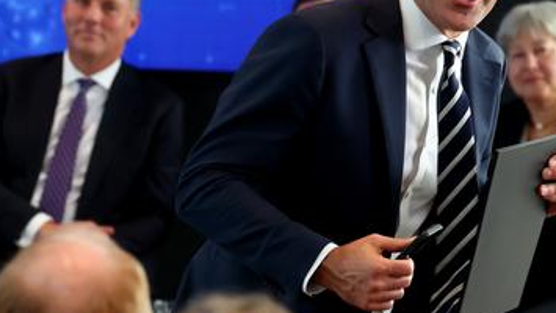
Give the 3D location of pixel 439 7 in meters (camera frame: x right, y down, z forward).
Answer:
(0.30, -0.28, 5.72)

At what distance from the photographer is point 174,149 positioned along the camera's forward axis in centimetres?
983

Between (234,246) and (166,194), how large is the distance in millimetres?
4117

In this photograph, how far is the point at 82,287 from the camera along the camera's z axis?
3018 mm

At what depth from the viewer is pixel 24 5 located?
10.7m

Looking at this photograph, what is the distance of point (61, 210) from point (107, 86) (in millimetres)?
439

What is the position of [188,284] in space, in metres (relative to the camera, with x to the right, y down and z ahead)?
(-0.18, 0.26, 6.11)

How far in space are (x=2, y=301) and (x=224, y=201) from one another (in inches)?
100

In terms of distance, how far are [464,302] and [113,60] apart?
173 inches

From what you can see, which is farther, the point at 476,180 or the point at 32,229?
the point at 32,229

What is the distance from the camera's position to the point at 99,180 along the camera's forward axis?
31.5 ft

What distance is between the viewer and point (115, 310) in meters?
3.03

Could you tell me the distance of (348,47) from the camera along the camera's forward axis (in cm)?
568

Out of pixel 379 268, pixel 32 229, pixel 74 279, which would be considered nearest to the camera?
pixel 74 279

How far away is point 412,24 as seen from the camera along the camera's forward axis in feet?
19.1

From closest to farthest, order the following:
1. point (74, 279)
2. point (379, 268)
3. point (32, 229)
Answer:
point (74, 279) → point (379, 268) → point (32, 229)

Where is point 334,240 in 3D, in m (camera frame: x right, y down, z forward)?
(0.11, 0.16, 5.81)

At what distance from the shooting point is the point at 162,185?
9.72 m

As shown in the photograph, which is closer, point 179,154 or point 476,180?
point 476,180

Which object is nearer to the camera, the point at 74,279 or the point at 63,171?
the point at 74,279

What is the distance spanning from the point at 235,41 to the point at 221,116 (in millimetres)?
5166

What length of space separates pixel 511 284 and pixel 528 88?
4.07 meters

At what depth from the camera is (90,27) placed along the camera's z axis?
962 centimetres
